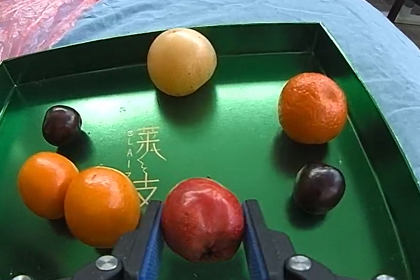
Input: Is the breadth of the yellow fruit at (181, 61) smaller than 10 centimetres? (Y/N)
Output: Y
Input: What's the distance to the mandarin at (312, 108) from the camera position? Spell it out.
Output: sixteen centimetres
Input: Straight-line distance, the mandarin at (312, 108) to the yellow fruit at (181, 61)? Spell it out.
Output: nine centimetres
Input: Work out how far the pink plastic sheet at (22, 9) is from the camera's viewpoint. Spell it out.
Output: thirty-six centimetres
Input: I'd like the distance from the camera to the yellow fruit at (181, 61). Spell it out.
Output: nineteen centimetres
